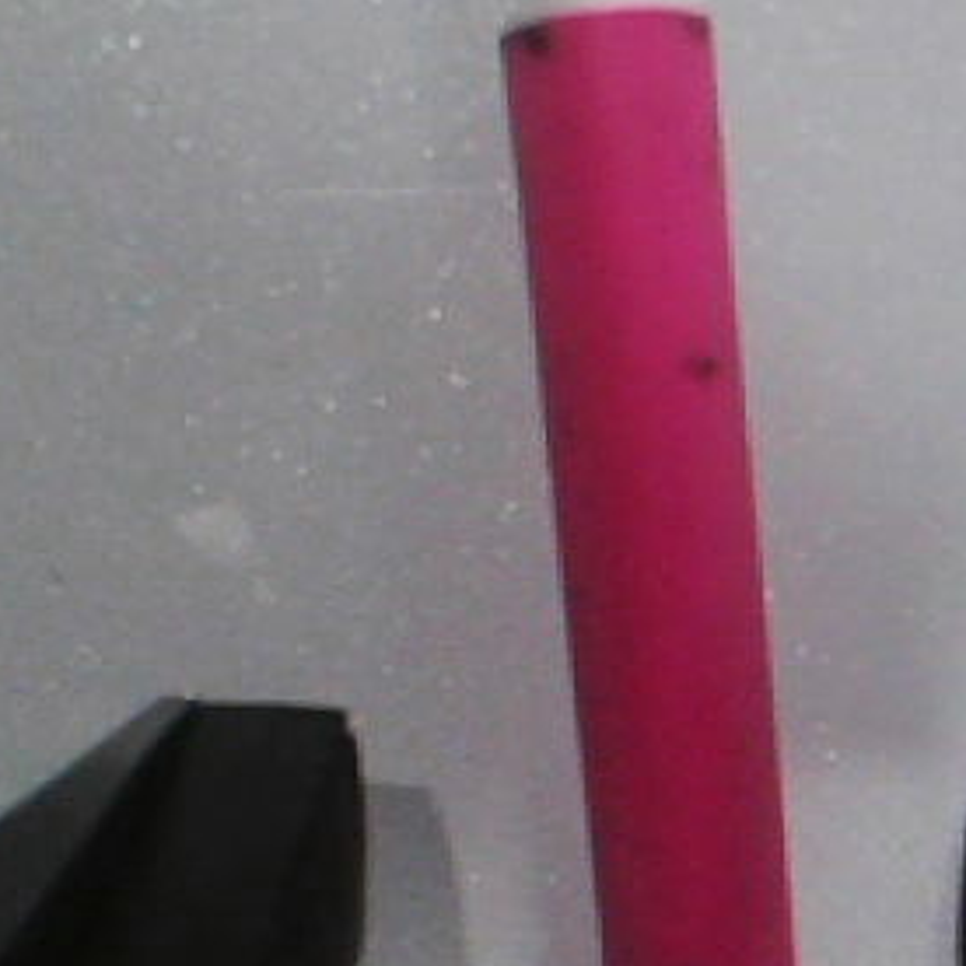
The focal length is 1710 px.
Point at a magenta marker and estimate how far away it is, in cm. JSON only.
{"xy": [607, 61], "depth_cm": 12.1}
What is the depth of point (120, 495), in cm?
13.6
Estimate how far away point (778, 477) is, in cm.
14.0
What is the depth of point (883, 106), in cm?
13.8
